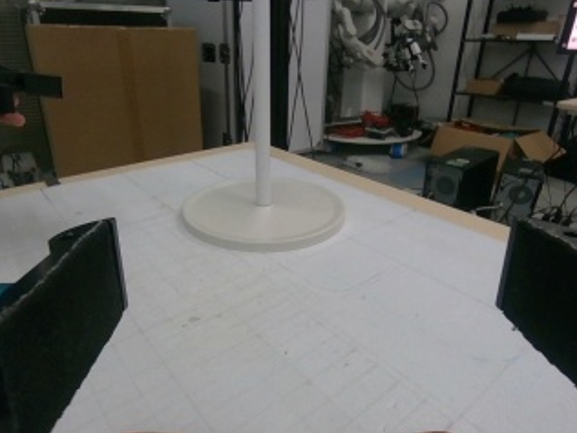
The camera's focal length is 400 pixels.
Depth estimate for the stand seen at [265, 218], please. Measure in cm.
48.0
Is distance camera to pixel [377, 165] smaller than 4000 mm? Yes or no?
Yes
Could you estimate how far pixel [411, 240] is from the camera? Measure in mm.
464
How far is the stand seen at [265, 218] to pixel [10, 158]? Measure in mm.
2328
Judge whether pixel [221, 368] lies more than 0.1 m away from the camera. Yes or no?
Yes
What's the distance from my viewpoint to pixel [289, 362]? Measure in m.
0.286
